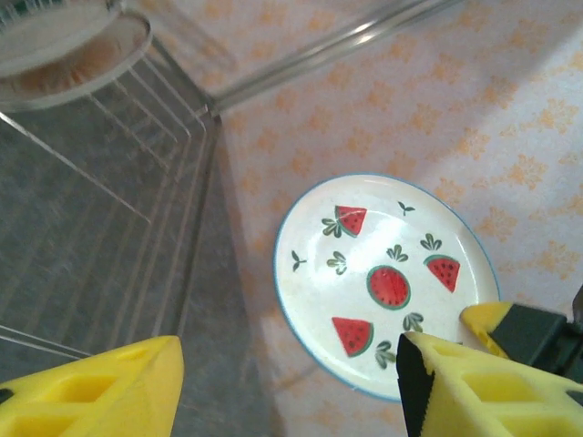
<question>How far away does the racked plates near (64,45) sit from the point where this was shot, in m? Just the number.</question>
<answer>0.302</answer>
<question>What's the depth to the watermelon plate near (383,273), in m? Just the number.</question>
<answer>0.322</answer>
<question>Compute the norm of the vector from the racked plates near (64,45) to point (203,295). (Unit: m) Just the number.</question>
<answer>0.407</answer>
<question>What is the distance between the camera and point (547,109), in m? Just the number.</question>
<answer>0.561</answer>
